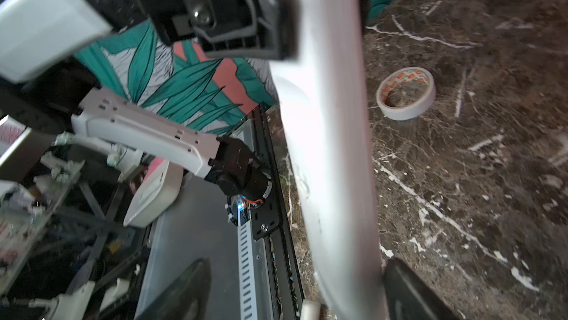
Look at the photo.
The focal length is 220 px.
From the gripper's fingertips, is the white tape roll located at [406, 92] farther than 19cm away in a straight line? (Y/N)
Y

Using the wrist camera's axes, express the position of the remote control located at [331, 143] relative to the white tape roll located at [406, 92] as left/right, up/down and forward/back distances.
left: 19.0cm / down: 8.7cm / back: 33.7cm

